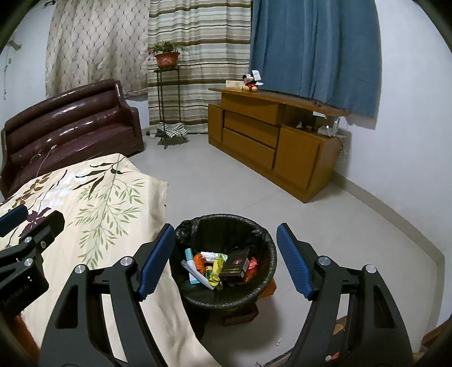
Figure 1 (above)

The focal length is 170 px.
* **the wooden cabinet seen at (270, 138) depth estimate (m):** 1.3
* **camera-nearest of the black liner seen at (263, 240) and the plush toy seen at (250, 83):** black liner
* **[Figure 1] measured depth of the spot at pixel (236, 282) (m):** 0.3
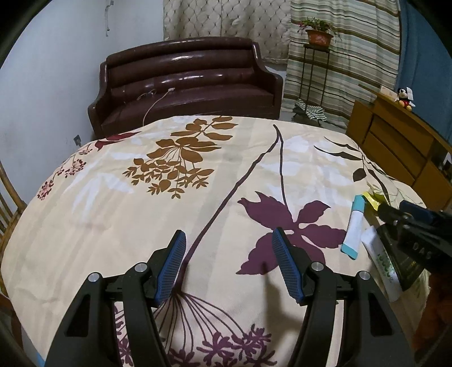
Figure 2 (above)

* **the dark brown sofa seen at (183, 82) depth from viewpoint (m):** 1.5
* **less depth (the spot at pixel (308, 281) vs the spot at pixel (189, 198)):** spot at pixel (308, 281)
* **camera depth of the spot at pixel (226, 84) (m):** 1.7
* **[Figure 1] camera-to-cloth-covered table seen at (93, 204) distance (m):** 0.3
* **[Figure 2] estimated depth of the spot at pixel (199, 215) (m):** 0.2
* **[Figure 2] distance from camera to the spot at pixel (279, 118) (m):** 1.9
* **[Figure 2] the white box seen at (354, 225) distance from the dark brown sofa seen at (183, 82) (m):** 1.9
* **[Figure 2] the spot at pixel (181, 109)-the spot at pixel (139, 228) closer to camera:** spot at pixel (139, 228)
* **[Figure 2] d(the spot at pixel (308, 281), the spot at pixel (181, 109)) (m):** 1.5
